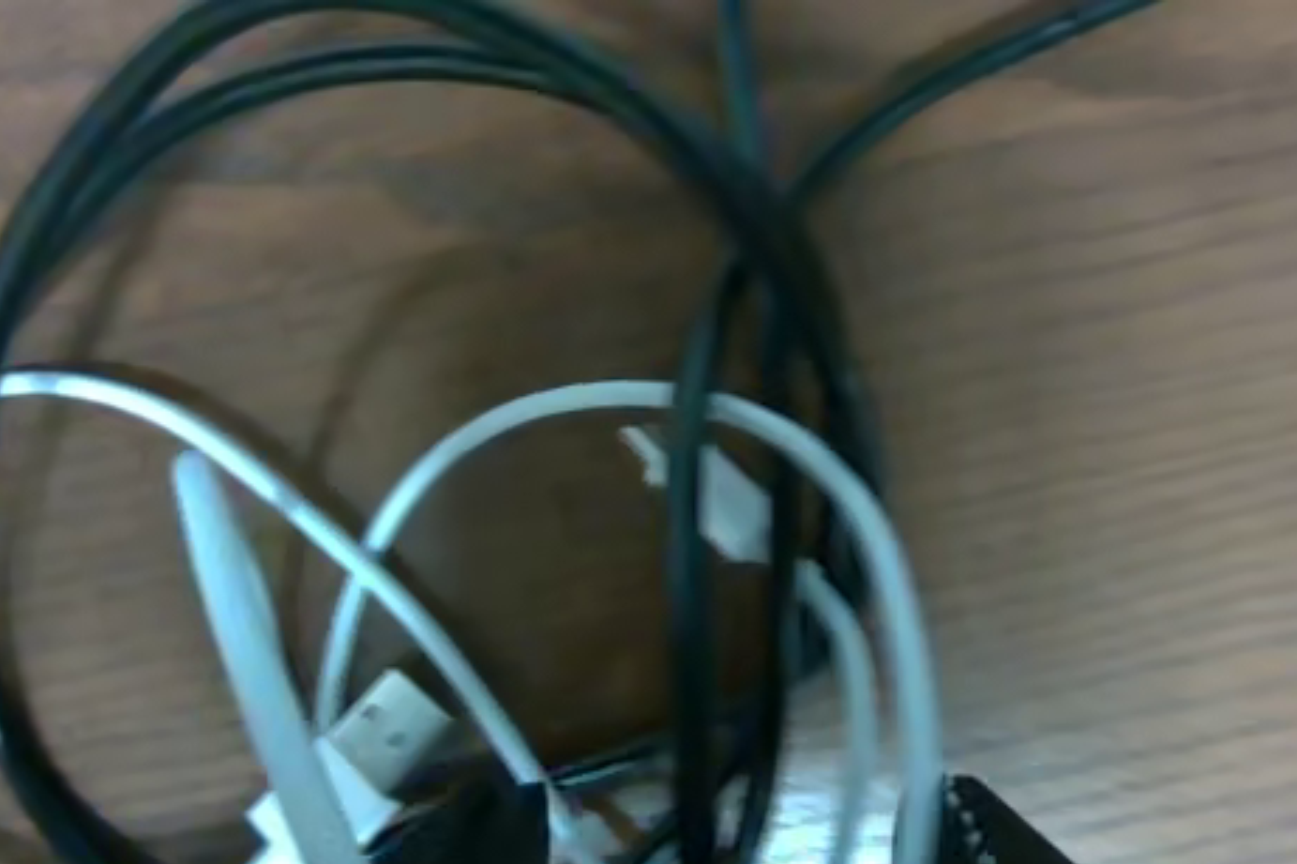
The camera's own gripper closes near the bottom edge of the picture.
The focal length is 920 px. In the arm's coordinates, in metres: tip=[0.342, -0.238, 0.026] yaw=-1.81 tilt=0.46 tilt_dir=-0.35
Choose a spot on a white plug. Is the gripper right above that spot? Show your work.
White plug: pixel (732, 502)
Spot straight below the gripper: (706, 771)
Gap right in the image ≈ 0.003 m
Gap up in the image ≈ 0.034 m
Image right, in the arm's axes = (cos(yaw), sin(yaw)) = (cos(-1.81), sin(-1.81)) = (-0.237, -0.972)
Image up, in the arm's axes = (-sin(yaw), cos(yaw)) = (0.972, -0.237)
Move = gap right × image right + gap up × image up = 0.003 × (-0.237, -0.972) + 0.034 × (0.972, -0.237) = (0.032, -0.011) m
Goal = tip + move = (0.342, -0.238) + (0.032, -0.011) = (0.374, -0.249) m
Length of the move = √(0.032² + (-0.011)²) = 0.034 m
Lined up (within 0.02 m)? 0.034 ≥ 0.02, so no
